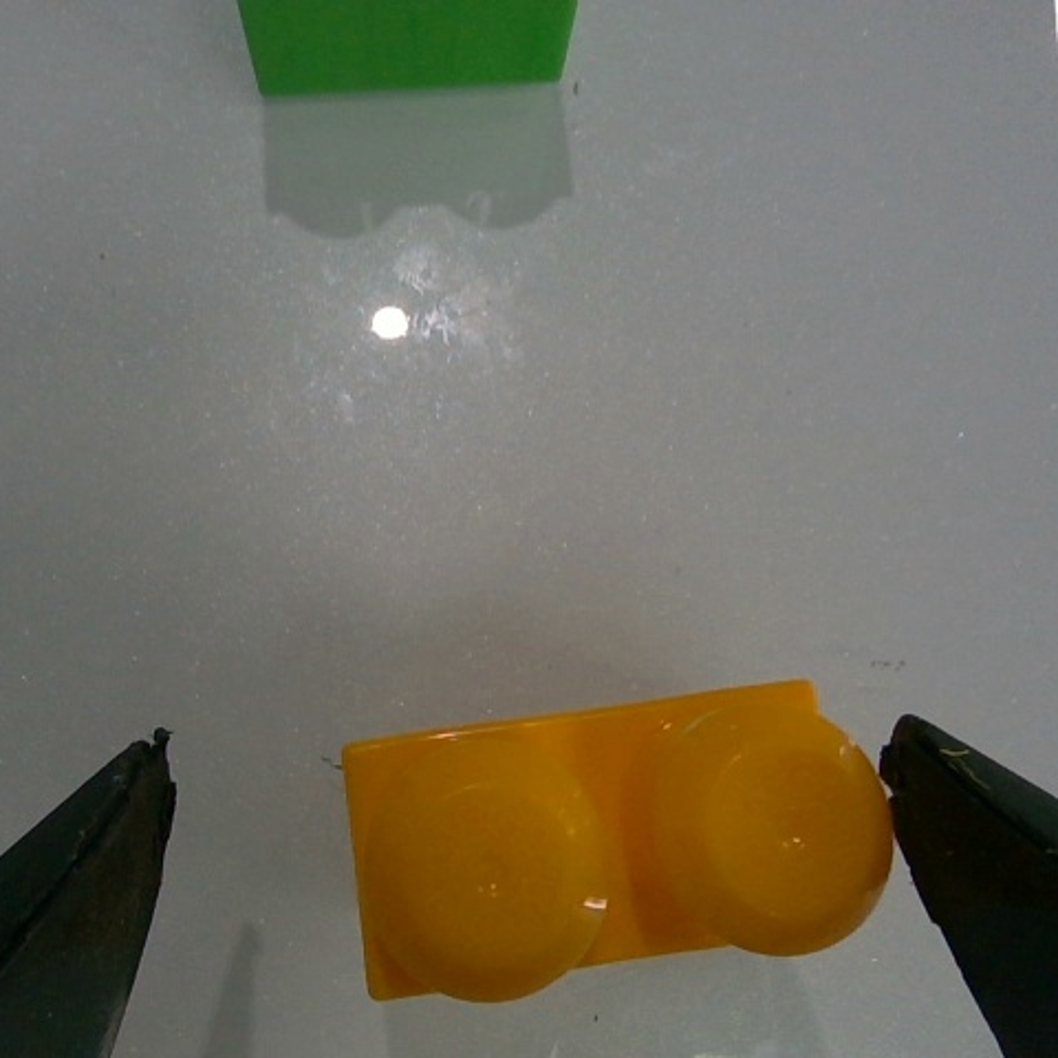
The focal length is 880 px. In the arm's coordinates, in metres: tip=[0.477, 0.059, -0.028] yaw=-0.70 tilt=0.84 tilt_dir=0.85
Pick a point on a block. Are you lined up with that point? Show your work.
Block: at (613, 838)
Going straight down, the gripper lands at: (502, 727)
Error right in the image: about 0.013 m
Error up in the image: about -0.012 m
Image right, in the arm's axes = (cos(yaw), sin(yaw)) = (cos(-0.70), sin(-0.70)) = (0.765, -0.644)
Image up, in the arm's axes = (-sin(yaw), cos(yaw)) = (0.644, 0.765)
Move = error right * image right + error up * image up = 0.013 * (0.765, -0.644) + (-0.012) * (0.644, 0.765) = (0.002, -0.018) m
Target = tip + move = (0.477, 0.059) + (0.002, -0.018) = (0.479, 0.041) m
Length of the move = sqrt(0.002^2 + (-0.018)^2) = 0.018 m
Lined up (within 0.02 m)? 0.018 < 0.02, so yes
